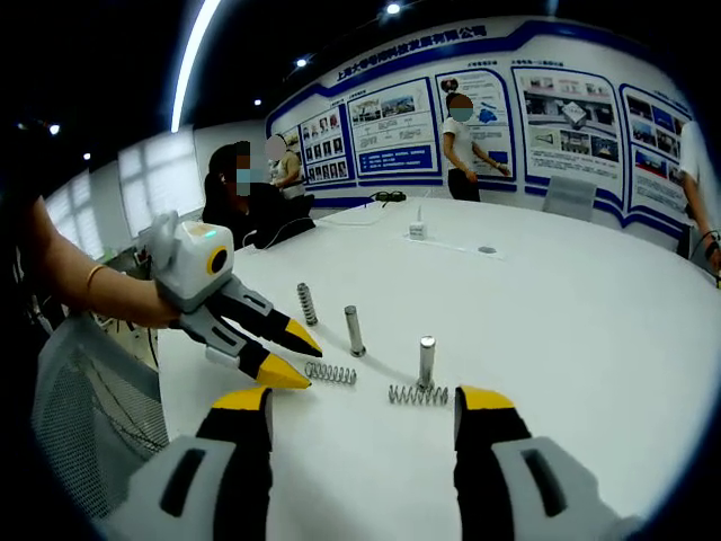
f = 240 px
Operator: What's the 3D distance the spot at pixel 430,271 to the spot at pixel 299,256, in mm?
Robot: 323
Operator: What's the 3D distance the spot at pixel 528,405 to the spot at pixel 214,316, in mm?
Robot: 296
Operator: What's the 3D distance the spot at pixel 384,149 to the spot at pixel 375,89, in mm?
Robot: 777
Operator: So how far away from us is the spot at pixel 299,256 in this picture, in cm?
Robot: 56.5
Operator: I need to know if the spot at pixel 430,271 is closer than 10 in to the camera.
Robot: Nope.
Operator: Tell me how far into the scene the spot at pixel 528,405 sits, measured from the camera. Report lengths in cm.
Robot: 14.8
